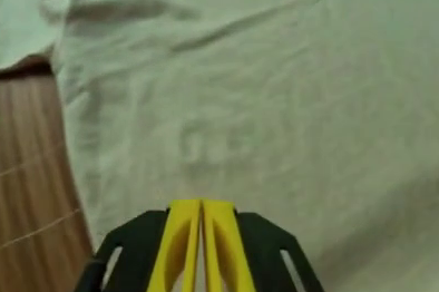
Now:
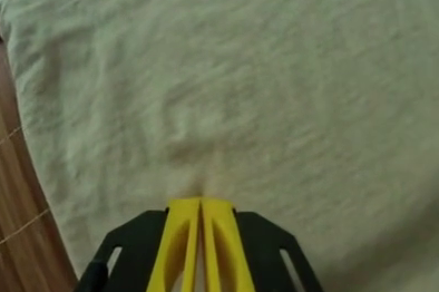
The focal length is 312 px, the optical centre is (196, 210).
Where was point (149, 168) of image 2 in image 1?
[166, 181]
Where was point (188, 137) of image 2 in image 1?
[199, 160]
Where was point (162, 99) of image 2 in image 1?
[181, 131]
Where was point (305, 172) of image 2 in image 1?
[288, 189]
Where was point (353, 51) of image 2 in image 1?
[329, 101]
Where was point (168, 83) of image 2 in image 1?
[187, 119]
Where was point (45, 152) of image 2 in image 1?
[83, 164]
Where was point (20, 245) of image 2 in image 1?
[52, 236]
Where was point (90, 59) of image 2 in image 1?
[125, 96]
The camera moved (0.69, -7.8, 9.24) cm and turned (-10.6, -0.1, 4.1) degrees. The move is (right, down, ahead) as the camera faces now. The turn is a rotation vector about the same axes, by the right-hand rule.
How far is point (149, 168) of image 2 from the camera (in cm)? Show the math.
Same point in image 1: (166, 181)
Lens distortion: small
Corrected for the turn = (166, 181) rotated by (10.6, 0.1, -4.1) degrees = (161, 123)
Shift in y = 123 − 168 = -45 px
Pixels from centre = 123 − 210 = -87 px
Depth = (focal length × move down − pixels from centre × move ahead) / shift = (312 × (-7.8) − (-87) × 9.24) / (-45) = (-2433.6 − (-803.88)) / (-45) = -1629.72 / (-45) = 36.2 cm
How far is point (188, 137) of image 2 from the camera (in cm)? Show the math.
Same point in image 1: (199, 160)
Lens distortion: small
Corrected for the turn = (199, 160) rotated by (10.6, 0.1, -4.1) degrees = (194, 98)
Shift in y = 98 − 137 = -39 px
Pixels from centre = 98 − 210 = -112 px
Depth = (focal length × move down − pixels from centre × move ahead) / shift = (312 × (-7.8) − (-112) × 9.24) / (-39) = (-2433.6 − (-1034.88)) / (-39) = -1398.72 / (-39) = 35.9 cm
